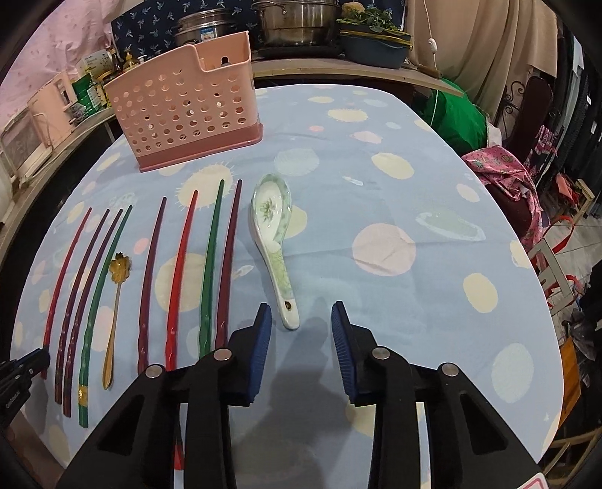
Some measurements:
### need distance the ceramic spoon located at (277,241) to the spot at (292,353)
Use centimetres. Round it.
8 cm

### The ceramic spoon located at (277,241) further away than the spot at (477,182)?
no

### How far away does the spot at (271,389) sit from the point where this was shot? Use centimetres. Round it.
12 cm

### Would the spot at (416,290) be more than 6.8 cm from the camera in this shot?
yes

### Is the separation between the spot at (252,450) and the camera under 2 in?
no

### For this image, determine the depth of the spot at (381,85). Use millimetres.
523 mm

